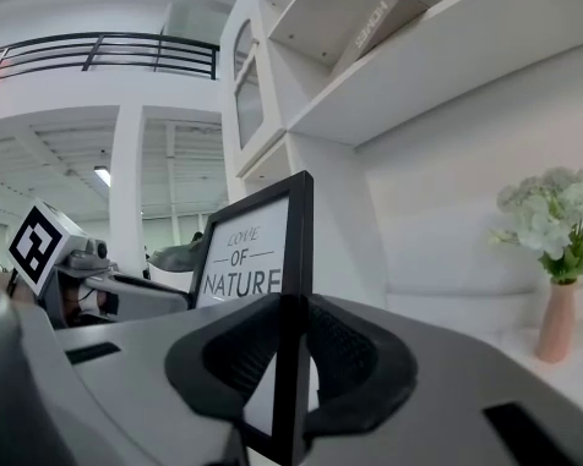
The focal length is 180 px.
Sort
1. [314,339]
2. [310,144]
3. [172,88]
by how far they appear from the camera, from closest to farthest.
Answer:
[314,339], [310,144], [172,88]

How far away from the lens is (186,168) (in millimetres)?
3014

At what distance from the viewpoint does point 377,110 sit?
29.9cm

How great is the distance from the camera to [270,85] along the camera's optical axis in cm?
34.2

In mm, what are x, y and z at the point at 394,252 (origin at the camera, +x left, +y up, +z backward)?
(-272, -57, -453)

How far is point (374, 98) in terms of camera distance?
258 mm

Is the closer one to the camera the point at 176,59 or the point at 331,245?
the point at 331,245

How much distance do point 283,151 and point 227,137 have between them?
1375 mm

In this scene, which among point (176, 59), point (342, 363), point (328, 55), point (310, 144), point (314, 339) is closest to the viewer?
point (342, 363)

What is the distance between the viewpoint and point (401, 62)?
17.1 centimetres

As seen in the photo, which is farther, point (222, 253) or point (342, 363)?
point (222, 253)

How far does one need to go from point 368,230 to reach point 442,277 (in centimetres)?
21.4

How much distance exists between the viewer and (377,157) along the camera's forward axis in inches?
17.32

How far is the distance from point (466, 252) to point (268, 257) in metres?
0.42

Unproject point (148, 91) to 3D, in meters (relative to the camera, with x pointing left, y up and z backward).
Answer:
(1.442, 1.343, -1.242)

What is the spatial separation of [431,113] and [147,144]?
9.507 feet

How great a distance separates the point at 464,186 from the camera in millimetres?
289

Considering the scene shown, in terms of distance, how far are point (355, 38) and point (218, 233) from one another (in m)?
0.32

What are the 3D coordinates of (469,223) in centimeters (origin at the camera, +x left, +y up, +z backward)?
(-36.9, 0.8, -29.4)

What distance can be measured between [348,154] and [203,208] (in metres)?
5.18

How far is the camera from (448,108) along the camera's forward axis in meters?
0.27

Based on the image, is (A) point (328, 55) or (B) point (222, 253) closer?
(B) point (222, 253)

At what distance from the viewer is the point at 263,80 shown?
0.36 metres
